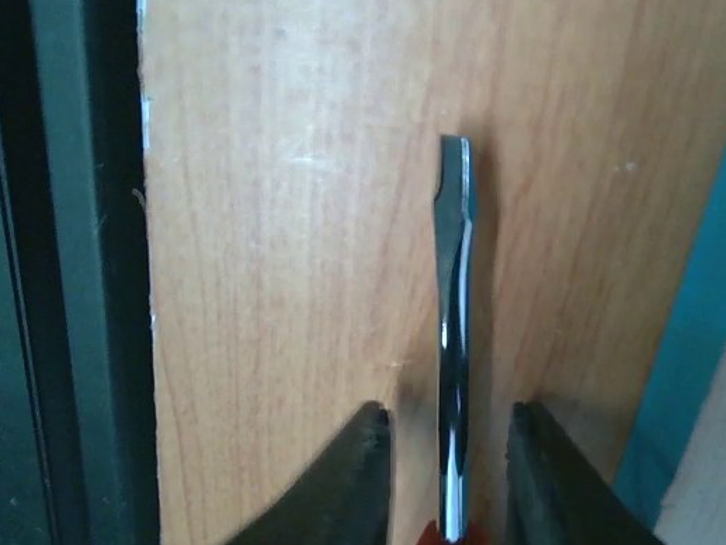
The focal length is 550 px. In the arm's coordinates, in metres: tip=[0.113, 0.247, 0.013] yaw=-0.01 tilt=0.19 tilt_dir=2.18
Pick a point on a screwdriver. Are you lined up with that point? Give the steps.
Screwdriver: pixel (452, 294)
Where the gripper would land: (454, 421)
Offset right in the image ≈ 0.000 m
Offset up in the image ≈ 0.024 m
Image right, in the arm's axes = (cos(yaw), sin(yaw)) = (cos(-0.01), sin(-0.01)) = (1.000, -0.010)
Image up, in the arm's axes = (-sin(yaw), cos(yaw)) = (0.010, 1.000)
Move = offset right · image right + offset up · image up = 0.000 · (1.000, -0.010) + 0.024 · (0.010, 1.000) = (0.000, 0.024) m
New position = tip + move = (0.113, 0.247) + (0.000, 0.024) = (0.113, 0.271) m
Distance to move = √(0.000² + 0.024²) = 0.024 m
Lined up (within 0.02 m)? 0.024 ≥ 0.02, so no
